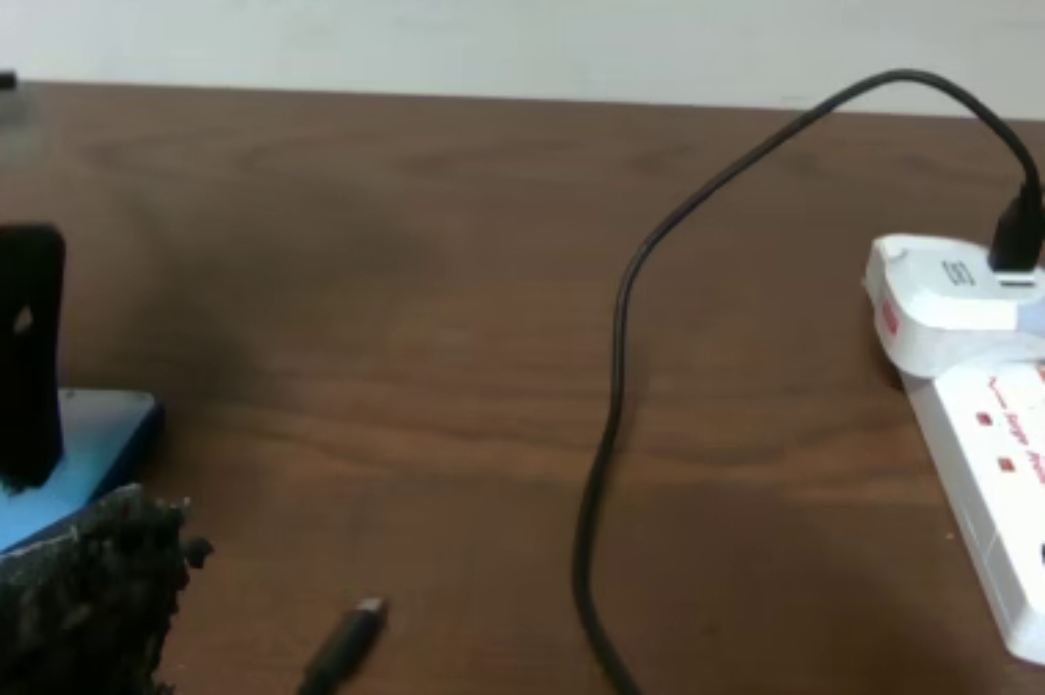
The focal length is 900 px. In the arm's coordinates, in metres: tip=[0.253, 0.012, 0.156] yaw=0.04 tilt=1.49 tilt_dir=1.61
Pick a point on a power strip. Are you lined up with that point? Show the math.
Power strip: at (974, 325)
Going straight down, the gripper lands: below the image
Error right in the image ≈ 0.137 m
Error up in the image ≈ 0.206 m
Image right, in the arm's axes = (cos(yaw), sin(yaw)) = (cos(0.04), sin(0.04)) = (0.999, 0.040)
Image up, in the arm's axes = (-sin(yaw), cos(yaw)) = (-0.040, 0.999)
Move = error right × image right + error up × image up = 0.137 × (0.999, 0.040) + 0.206 × (-0.040, 0.999) = (0.129, 0.211) m
Goal = tip + move = (0.253, 0.012) + (0.129, 0.211) = (0.382, 0.223) m
Distance to move = √(0.129² + 0.211²) = 0.247 m
Lined up (within 0.02 m)? 0.247 ≥ 0.02, so no
